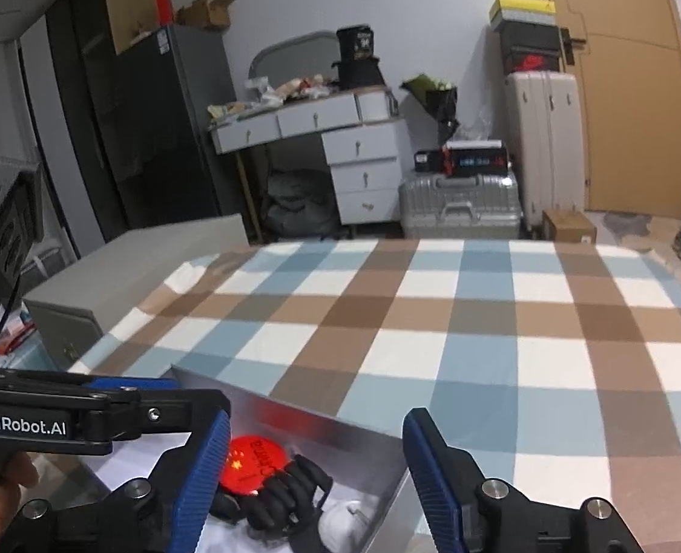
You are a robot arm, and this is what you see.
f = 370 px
Seen from the camera, of point <519, 72> and point <269, 69> the further one is point <269, 69>.
Measured from the camera, the closer of point <19, 199> and point <448, 121> is point <19, 199>.
The distance between the camera and point <169, 207> comes out to 2.12 metres.
Given point <574, 345> and point <277, 54>, the farther one from the lens is point <277, 54>.
